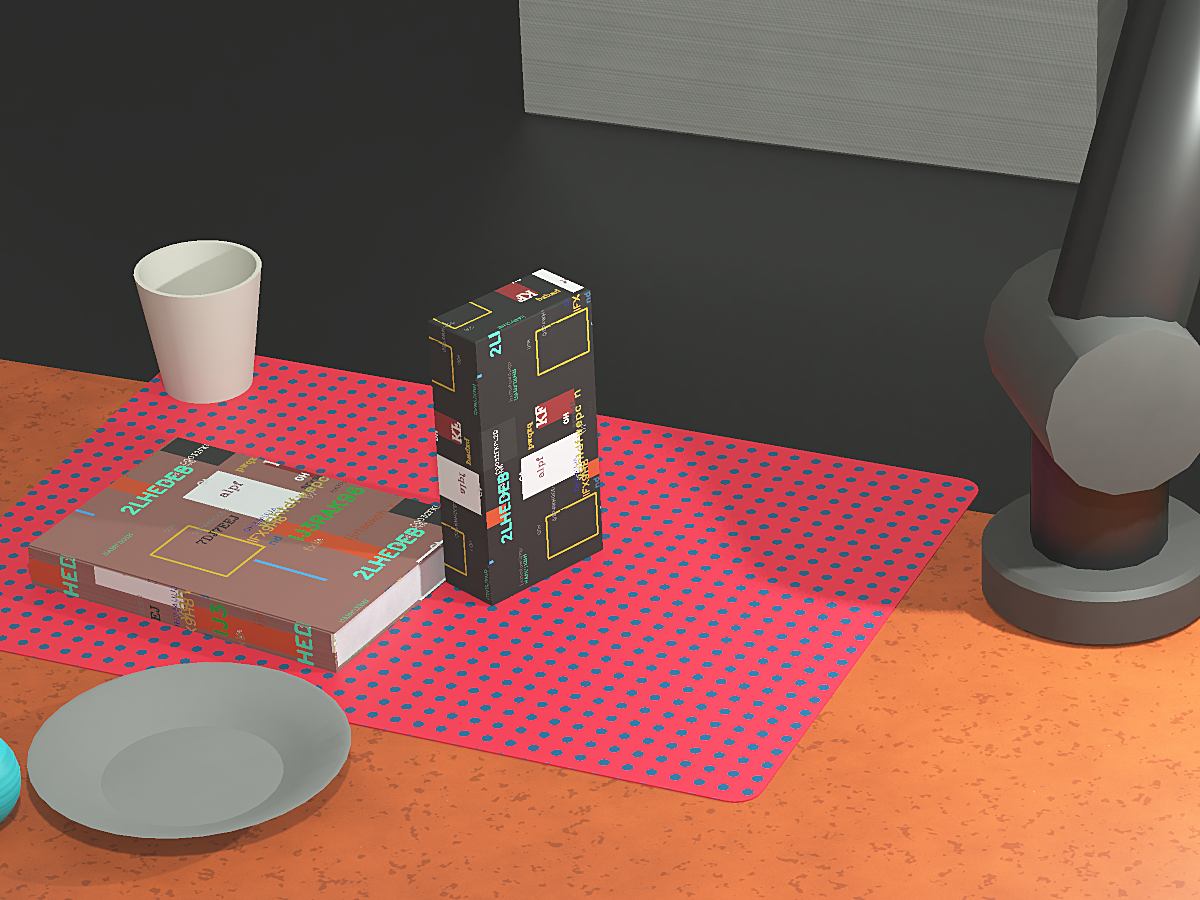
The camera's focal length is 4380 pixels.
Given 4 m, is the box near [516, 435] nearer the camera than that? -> yes
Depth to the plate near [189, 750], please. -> about 2.36 m
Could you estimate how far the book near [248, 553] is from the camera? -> about 2.50 m
